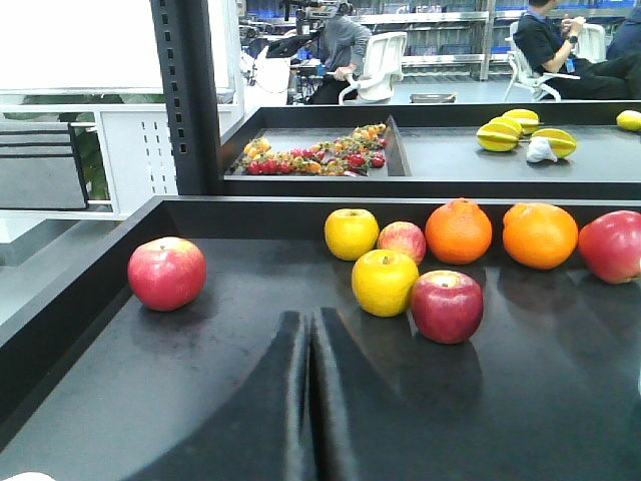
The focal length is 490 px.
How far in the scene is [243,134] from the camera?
136.6 cm

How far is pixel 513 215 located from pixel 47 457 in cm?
63.7

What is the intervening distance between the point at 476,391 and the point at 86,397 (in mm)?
390

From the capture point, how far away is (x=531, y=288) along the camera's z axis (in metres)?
0.68

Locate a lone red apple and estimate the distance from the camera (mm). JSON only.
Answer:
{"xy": [167, 274], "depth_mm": 605}

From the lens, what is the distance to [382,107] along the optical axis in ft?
5.07

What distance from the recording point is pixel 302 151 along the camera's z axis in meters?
1.25

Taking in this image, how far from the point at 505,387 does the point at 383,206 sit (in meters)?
0.36

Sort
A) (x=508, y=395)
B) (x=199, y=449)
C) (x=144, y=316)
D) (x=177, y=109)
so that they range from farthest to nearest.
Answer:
(x=177, y=109), (x=144, y=316), (x=508, y=395), (x=199, y=449)

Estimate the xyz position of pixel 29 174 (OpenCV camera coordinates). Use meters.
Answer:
(-1.388, -0.214, 2.477)

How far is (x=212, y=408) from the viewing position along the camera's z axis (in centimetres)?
48.5

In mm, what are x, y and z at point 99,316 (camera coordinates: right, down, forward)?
(-267, 125, 635)

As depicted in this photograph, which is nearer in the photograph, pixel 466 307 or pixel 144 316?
pixel 466 307

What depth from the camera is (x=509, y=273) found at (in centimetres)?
72.4

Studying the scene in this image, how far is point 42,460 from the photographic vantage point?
431 millimetres

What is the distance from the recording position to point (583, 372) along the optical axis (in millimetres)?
523

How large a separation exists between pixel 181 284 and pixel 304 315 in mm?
532

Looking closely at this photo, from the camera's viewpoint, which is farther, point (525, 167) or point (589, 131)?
point (589, 131)
